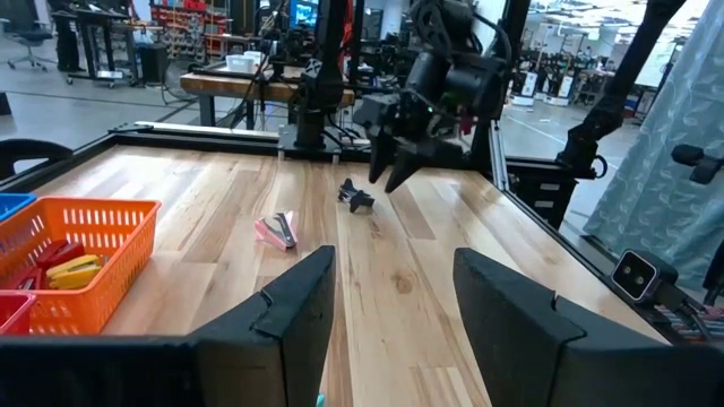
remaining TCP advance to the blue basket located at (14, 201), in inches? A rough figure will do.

9 in

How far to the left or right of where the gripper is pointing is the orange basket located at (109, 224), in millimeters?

Left 276 mm

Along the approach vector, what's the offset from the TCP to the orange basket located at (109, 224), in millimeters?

250 mm

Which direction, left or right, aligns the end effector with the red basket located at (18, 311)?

Left

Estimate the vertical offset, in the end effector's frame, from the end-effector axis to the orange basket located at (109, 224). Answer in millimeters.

Down 90 mm

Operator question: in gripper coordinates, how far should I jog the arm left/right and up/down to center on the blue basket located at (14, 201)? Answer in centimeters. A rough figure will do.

Left 35 cm; down 6 cm

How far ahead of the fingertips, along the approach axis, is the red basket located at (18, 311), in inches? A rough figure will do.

3 in

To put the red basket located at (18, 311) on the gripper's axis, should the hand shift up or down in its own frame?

Down

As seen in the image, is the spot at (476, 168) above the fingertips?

Yes

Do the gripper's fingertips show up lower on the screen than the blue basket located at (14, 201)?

Yes

